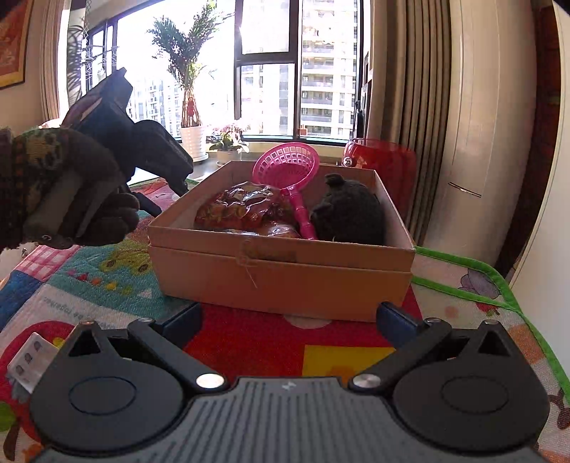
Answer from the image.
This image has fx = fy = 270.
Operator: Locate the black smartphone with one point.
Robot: No black smartphone in view, so I can't say.
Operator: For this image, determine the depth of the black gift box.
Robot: I can't find the black gift box in this picture.
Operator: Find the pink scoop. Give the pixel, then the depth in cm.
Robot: (287, 167), 32.5cm
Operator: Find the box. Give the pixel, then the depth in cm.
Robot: (280, 263), 18.0cm
